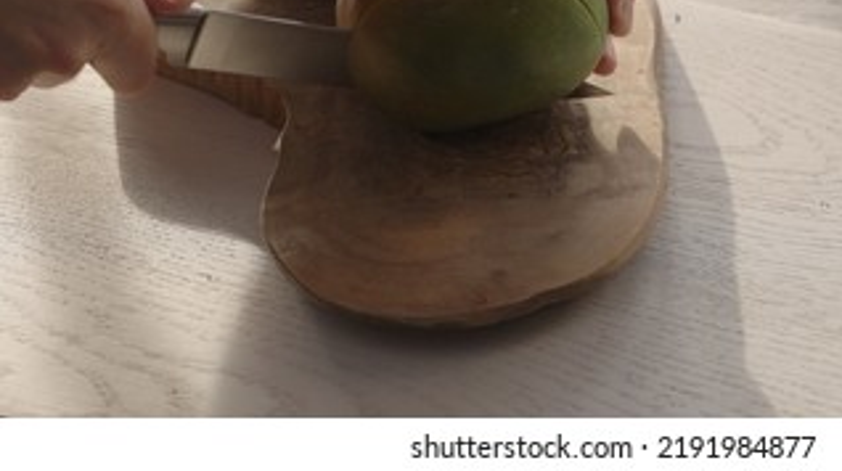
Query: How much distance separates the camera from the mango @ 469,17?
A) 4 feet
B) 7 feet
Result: A)
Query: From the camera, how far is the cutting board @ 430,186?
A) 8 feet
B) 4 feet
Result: B)
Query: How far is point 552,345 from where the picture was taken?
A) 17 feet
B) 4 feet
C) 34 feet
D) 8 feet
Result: B)
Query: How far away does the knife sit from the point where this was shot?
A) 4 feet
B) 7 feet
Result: A)
